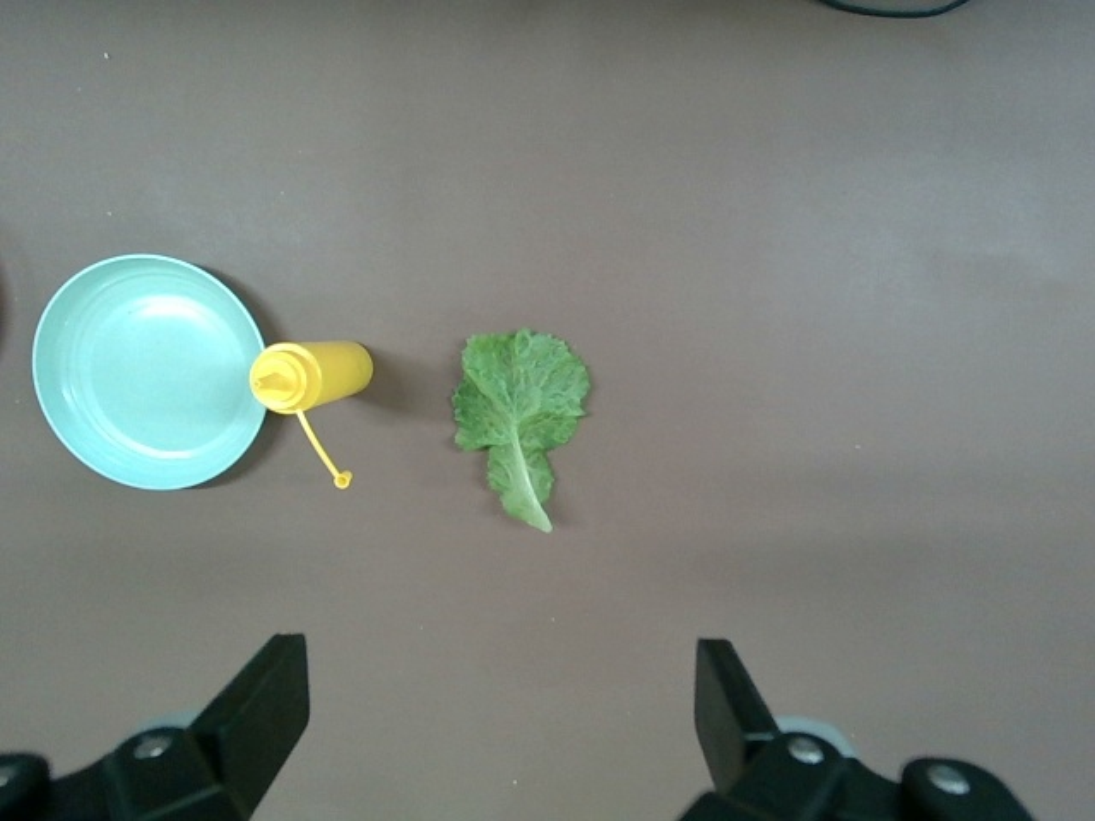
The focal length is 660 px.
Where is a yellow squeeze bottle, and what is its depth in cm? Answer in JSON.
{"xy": [298, 377], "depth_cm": 42.7}
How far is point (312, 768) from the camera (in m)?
0.631
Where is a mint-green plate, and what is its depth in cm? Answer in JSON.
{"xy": [146, 346], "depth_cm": 56.9}
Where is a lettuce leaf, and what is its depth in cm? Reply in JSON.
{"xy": [522, 389], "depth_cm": 56.2}
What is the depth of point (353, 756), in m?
0.629
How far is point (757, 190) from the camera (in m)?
0.555
